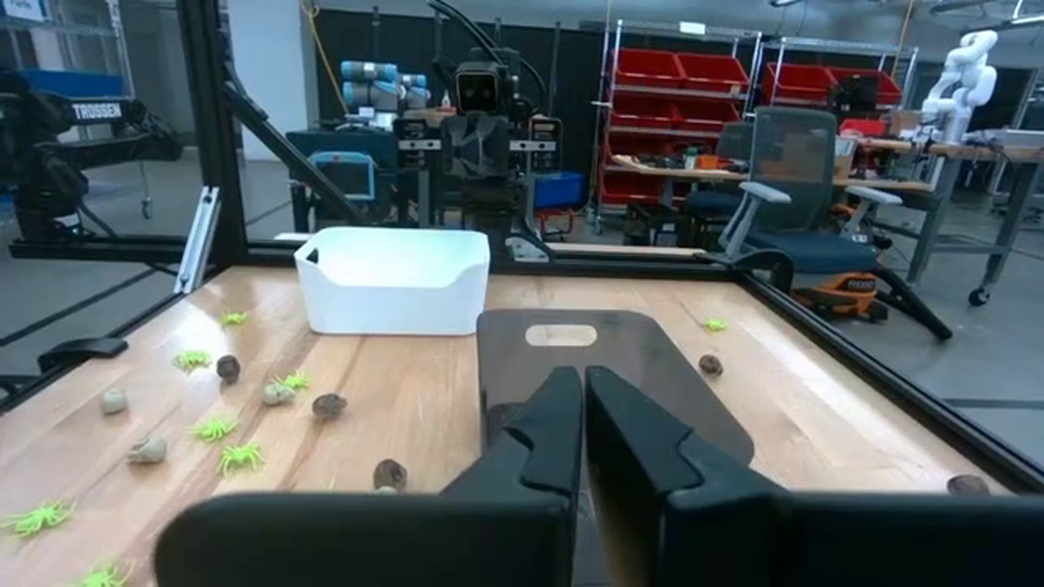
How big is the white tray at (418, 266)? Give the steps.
True span ≈ 15.6 cm
Opposite edges: (300, 282), (486, 282)
Span in pixels = 486 - 300 = 186 px
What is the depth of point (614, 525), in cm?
8.0
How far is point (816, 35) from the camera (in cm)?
353.0
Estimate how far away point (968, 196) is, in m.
3.652
